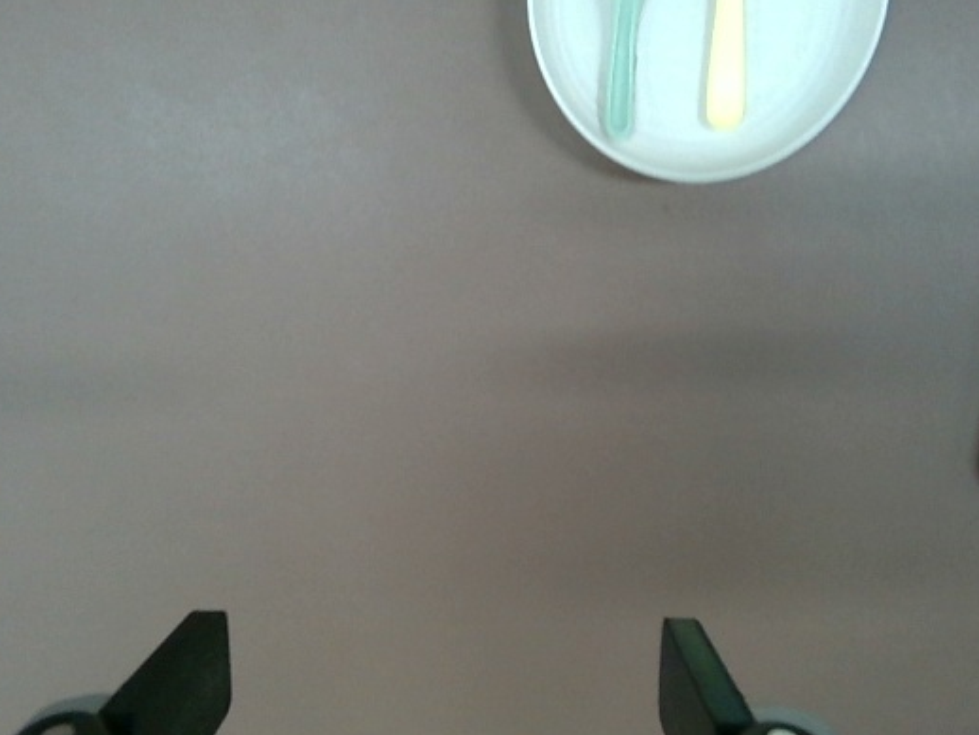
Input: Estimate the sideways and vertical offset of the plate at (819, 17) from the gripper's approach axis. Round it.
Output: Right 8 inches / up 10 inches.
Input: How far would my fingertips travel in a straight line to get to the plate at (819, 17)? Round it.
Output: 17 inches.
